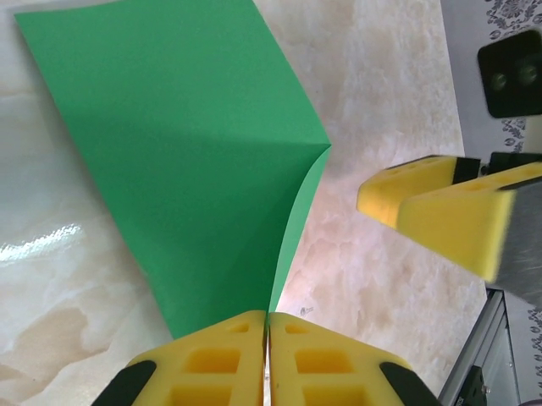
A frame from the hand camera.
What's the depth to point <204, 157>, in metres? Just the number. 0.152
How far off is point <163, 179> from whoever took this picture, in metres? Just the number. 0.150
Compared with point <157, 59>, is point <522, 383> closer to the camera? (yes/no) No
